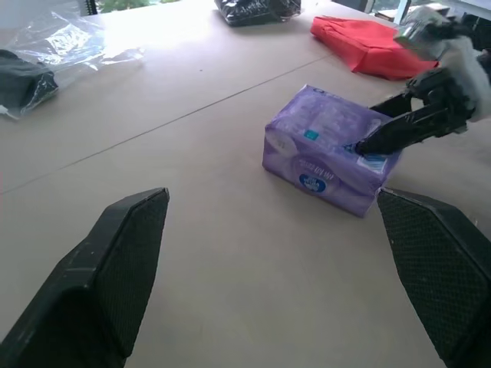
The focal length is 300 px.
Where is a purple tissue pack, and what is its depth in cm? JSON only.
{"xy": [308, 137], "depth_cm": 27.6}
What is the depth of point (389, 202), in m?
0.095
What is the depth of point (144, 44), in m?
0.497
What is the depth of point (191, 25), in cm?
58.5
